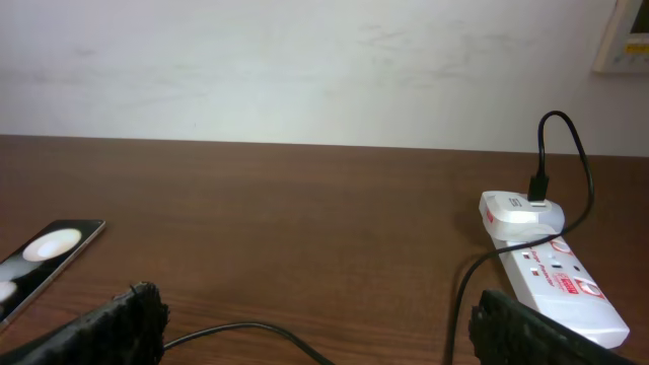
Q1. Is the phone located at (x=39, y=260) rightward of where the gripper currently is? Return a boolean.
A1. false

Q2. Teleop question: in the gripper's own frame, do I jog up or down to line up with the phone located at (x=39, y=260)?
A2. down

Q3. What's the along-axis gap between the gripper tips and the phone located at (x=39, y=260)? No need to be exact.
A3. approx. 9 in

